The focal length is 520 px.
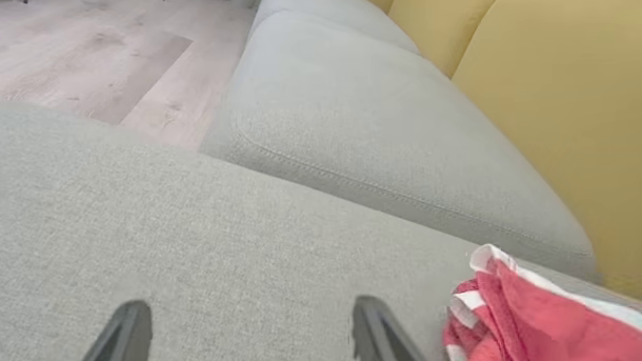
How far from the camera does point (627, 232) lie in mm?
775

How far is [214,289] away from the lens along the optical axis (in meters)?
0.287

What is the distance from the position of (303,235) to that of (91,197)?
153 mm

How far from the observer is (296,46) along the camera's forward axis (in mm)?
1090

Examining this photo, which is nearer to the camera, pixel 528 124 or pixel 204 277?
pixel 204 277

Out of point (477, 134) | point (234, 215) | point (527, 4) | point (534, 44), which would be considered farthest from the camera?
point (527, 4)

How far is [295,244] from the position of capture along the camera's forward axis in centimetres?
36.3

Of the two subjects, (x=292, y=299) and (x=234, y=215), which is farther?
(x=234, y=215)

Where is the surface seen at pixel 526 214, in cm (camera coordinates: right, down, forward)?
(27.2, 4.8, 73.0)

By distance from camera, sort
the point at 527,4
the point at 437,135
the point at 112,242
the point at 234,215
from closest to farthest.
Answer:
the point at 112,242
the point at 234,215
the point at 437,135
the point at 527,4

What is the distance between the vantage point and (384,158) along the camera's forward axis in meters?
0.700

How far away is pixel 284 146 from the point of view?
65.4cm

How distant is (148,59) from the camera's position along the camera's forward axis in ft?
6.306

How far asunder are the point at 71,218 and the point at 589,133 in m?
0.886

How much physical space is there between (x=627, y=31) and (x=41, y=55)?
150.3 cm

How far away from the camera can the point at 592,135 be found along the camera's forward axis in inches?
37.01

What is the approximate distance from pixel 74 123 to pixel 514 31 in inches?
47.77

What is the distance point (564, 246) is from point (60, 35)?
1744mm

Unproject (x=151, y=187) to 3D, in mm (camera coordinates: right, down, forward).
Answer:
(-125, 5, 371)

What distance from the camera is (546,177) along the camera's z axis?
1004 millimetres

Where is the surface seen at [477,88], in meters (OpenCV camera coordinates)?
(0.401, -0.231, 1.465)

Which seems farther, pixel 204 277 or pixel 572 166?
pixel 572 166

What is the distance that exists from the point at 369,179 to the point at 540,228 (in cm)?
24.5
